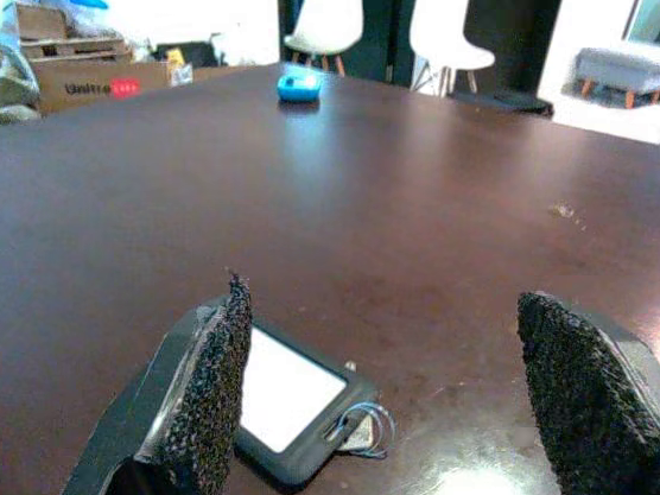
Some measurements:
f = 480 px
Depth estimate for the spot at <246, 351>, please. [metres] 0.104 m
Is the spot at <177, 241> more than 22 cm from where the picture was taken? yes
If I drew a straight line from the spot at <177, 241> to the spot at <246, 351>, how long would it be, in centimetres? 26.8 cm
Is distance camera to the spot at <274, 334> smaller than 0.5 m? yes
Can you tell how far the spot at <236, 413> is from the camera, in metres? 0.094 m
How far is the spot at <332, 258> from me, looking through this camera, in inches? 13.4 in
